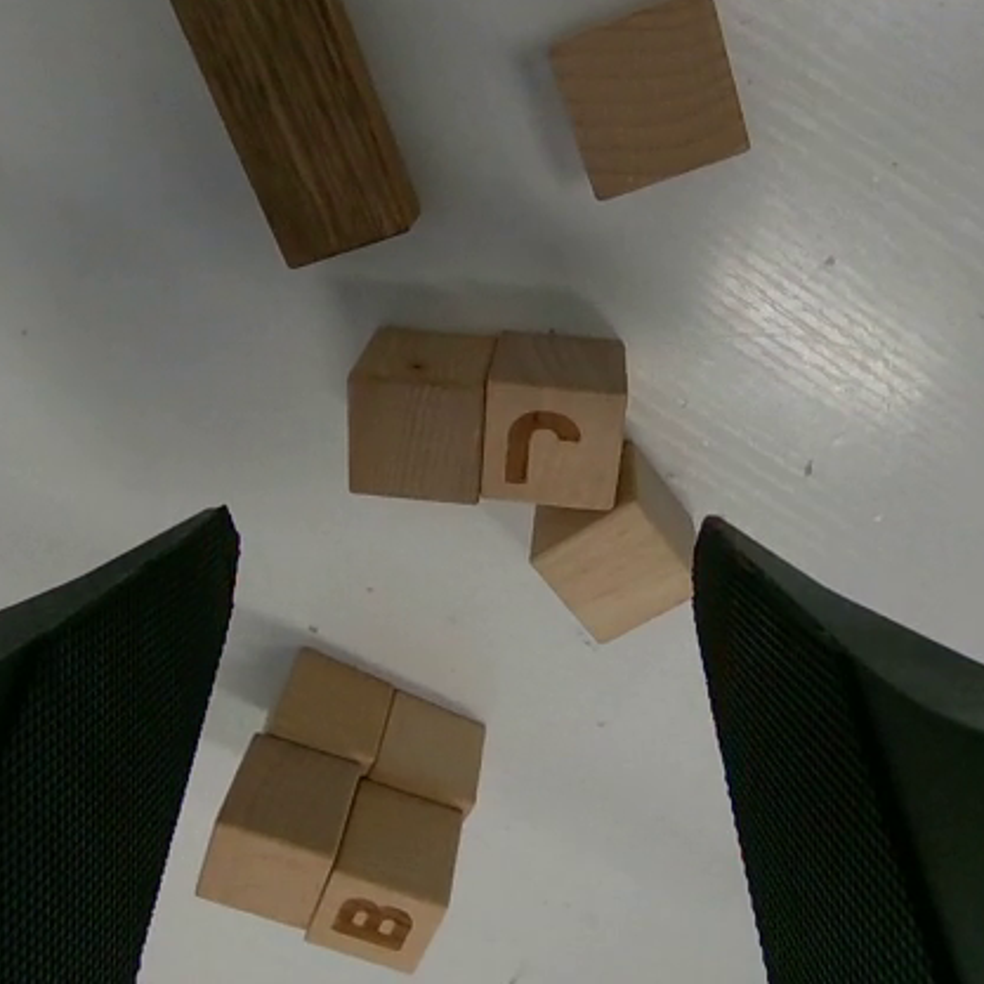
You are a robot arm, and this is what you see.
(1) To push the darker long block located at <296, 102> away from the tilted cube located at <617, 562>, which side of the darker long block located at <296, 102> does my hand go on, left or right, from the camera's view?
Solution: right
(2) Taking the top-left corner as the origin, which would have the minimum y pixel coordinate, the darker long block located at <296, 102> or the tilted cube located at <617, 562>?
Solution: the darker long block
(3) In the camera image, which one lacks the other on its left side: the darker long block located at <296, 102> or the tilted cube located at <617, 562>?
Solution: the darker long block
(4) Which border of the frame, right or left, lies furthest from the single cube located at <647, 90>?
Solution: left
